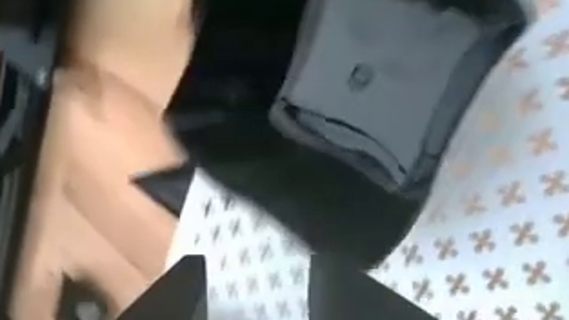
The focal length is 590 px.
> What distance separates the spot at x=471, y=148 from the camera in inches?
6.9
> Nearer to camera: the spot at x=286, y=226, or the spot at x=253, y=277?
spot at x=286, y=226
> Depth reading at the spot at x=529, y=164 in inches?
6.6
